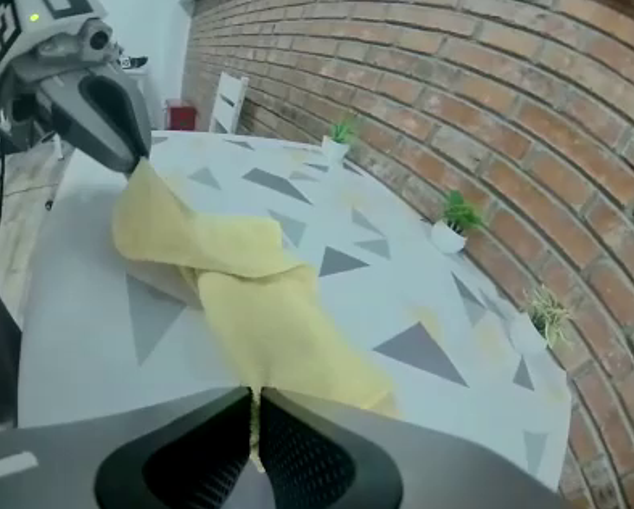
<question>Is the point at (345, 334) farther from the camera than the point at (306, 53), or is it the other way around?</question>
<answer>The point at (306, 53)</answer>
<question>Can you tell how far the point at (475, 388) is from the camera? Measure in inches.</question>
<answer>About 8.3 inches</answer>
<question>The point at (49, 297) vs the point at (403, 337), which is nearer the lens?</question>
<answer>The point at (49, 297)</answer>
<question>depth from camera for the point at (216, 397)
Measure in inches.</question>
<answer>About 3.4 inches</answer>
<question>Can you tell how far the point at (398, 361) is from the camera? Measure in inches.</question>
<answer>About 7.9 inches</answer>
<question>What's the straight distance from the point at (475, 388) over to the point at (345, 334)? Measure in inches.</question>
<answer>About 6.0 inches</answer>
